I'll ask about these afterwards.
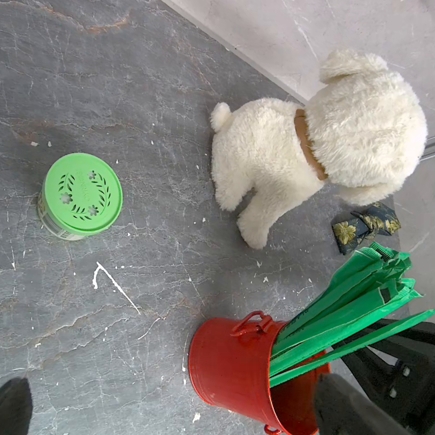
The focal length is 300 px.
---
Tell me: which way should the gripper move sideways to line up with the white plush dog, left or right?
right

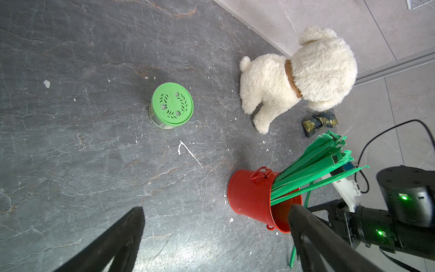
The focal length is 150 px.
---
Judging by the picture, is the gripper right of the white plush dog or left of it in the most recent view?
left

